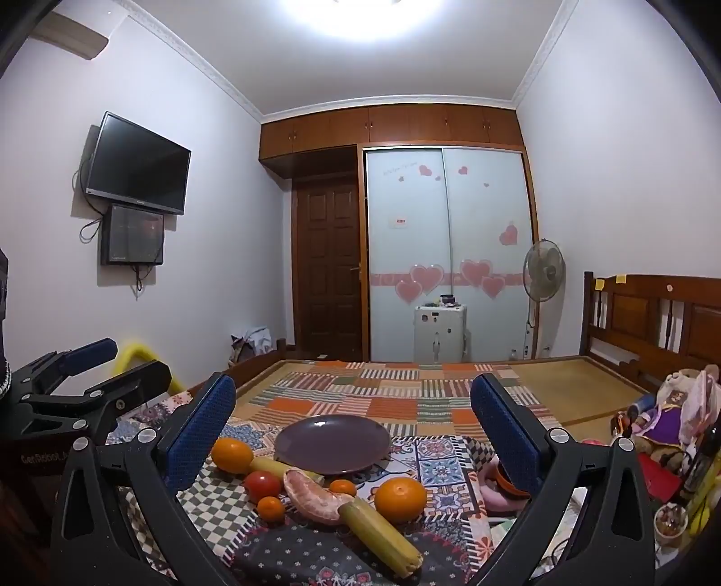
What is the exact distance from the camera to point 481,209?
2.10 metres

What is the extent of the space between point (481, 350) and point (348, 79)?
2.60 meters

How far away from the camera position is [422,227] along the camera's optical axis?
2.23 meters

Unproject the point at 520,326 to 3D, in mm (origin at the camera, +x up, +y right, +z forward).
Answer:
(-230, 1440, 2073)

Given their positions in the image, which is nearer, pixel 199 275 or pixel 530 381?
pixel 530 381

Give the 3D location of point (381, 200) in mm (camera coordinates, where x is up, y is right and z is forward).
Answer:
(847, 256, 2292)

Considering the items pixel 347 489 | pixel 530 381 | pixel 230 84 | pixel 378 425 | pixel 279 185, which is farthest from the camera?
pixel 279 185

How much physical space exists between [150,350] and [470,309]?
2319 millimetres

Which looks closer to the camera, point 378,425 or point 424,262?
point 378,425

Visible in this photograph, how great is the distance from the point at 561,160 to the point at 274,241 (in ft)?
9.23

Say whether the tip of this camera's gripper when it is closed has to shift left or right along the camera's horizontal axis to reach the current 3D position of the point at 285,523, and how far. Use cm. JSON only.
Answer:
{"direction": "left", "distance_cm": 8.2}

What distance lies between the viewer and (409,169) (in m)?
2.21

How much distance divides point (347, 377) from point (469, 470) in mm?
1019

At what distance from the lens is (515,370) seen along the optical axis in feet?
4.05

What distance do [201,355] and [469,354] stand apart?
210.0cm

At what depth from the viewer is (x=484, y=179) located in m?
2.07

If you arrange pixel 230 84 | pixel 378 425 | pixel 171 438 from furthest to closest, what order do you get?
pixel 230 84 → pixel 378 425 → pixel 171 438

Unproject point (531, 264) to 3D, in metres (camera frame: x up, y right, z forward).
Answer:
(0.228, 1.188, 1.564)

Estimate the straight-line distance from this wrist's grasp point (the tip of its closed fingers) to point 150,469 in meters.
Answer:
0.10

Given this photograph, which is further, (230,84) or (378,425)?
(230,84)

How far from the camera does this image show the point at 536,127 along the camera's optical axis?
1.60 m

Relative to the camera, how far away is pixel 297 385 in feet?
4.05

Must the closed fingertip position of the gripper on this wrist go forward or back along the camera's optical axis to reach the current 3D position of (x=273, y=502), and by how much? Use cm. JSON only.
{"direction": "forward", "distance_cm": 12.9}

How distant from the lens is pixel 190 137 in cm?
146.3

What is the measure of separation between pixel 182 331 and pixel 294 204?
2.08 meters

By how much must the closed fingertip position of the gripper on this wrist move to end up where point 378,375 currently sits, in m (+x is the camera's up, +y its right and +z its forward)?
(-0.339, 0.127, 1.205)

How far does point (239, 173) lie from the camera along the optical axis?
2.14m
